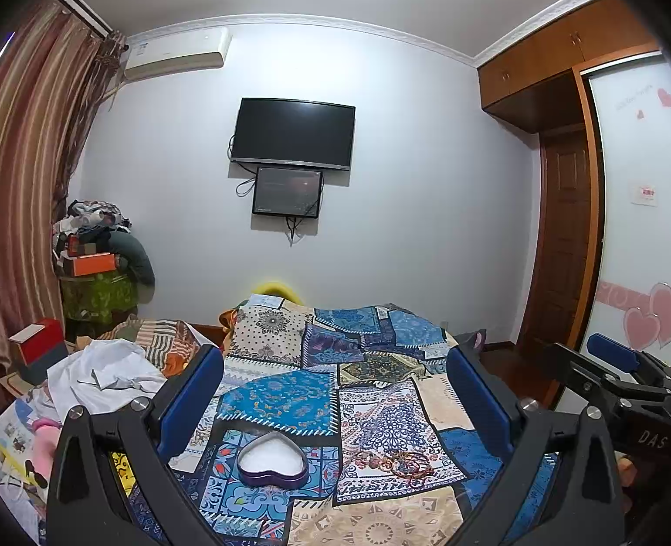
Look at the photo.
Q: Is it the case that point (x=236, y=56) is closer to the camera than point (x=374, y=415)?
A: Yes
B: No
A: B
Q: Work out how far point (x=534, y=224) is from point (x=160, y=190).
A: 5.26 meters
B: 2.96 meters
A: B
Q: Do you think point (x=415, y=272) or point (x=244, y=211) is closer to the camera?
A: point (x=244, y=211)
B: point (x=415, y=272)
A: A
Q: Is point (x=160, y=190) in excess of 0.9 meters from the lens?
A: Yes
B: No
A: A
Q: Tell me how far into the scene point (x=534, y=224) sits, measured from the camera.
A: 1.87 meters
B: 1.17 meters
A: A
